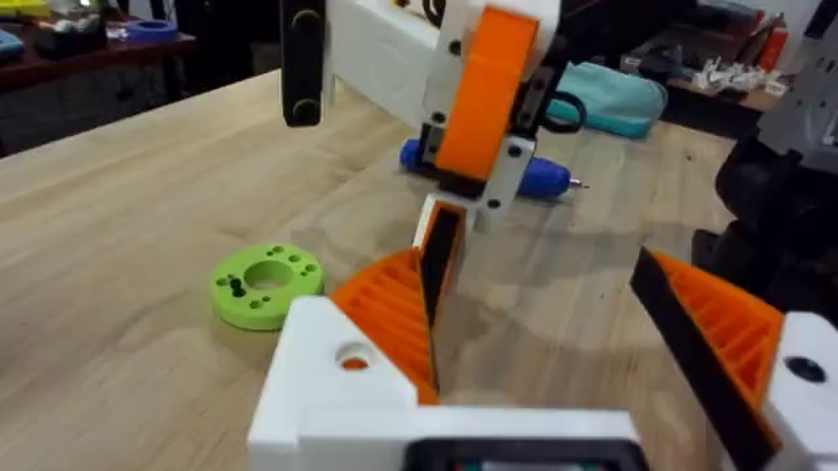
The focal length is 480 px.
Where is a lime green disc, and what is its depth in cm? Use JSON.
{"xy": [271, 274], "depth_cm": 37.7}
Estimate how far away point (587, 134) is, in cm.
77.7
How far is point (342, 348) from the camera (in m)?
0.108
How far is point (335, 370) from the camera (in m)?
0.102
